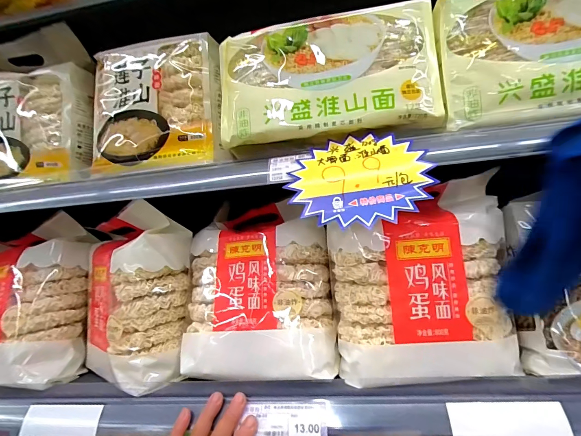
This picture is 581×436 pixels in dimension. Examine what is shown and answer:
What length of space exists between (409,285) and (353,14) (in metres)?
0.30

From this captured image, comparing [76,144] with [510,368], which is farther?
[76,144]

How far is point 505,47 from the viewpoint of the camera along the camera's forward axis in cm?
33.2

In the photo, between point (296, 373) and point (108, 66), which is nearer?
point (296, 373)

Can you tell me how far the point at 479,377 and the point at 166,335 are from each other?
35.9 centimetres

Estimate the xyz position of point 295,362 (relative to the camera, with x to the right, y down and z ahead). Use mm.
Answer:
(6, 162, 358)

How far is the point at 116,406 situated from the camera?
372 mm

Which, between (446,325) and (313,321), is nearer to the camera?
(446,325)

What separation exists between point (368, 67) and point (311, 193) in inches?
6.10

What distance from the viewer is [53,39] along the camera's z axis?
48.6 cm

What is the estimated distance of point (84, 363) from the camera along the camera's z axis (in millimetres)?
461

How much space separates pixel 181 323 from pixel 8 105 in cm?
40.2

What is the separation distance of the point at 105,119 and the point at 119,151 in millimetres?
56

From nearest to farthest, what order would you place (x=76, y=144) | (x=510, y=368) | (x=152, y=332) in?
(x=510, y=368) < (x=152, y=332) < (x=76, y=144)

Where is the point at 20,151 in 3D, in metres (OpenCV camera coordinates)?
(-0.382, -0.094, 0.450)

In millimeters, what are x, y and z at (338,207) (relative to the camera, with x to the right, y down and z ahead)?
(47, -10, 312)

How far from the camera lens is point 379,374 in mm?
341

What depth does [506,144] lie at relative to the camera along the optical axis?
0.995ft

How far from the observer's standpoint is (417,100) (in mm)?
336

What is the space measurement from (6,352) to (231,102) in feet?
1.41

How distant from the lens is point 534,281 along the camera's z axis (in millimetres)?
303

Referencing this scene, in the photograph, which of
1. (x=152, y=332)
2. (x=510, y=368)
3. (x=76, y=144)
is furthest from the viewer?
(x=76, y=144)

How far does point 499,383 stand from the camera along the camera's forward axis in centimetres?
31.7
